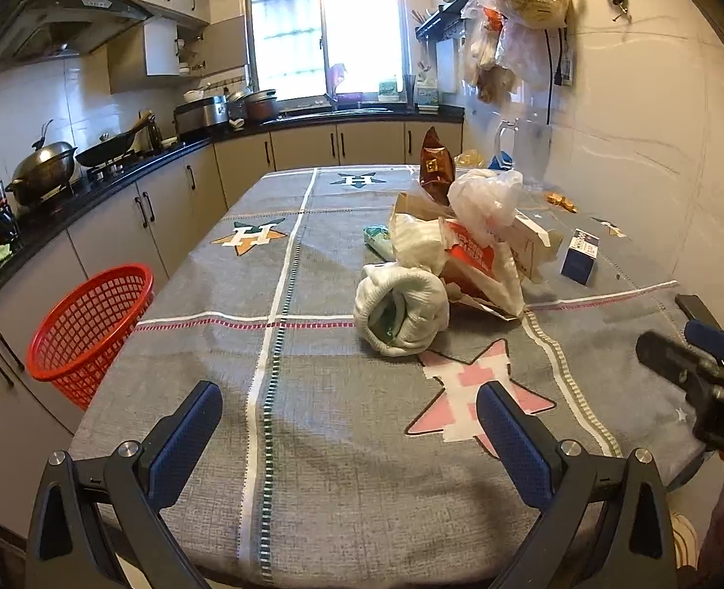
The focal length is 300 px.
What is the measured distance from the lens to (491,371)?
0.607 feet

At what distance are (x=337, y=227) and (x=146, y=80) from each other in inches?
70.34

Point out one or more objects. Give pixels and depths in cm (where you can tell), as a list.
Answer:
- red mesh basket (91, 323)
- brown snack packet (435, 166): 24.3 cm
- table (303, 460): 13.9 cm

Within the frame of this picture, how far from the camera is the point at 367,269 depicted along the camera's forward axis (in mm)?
211

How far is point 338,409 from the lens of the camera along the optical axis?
16.8 centimetres

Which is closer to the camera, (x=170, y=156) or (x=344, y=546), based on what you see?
(x=344, y=546)

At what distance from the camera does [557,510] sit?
42mm

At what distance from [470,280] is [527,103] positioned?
0.997 metres

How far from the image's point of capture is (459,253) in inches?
7.82

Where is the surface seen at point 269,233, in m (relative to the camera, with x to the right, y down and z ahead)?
(-0.118, -0.077, 0.364)

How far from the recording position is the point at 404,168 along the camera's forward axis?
62.6 centimetres

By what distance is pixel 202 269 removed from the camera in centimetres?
29.7

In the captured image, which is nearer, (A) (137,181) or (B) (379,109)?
(A) (137,181)

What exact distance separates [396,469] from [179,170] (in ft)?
4.845

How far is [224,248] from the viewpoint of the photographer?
0.336 m

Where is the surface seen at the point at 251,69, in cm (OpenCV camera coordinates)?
(-78.5, -163.9, 161.6)

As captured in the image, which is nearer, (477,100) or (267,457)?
(267,457)

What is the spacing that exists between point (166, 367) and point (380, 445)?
0.165 metres
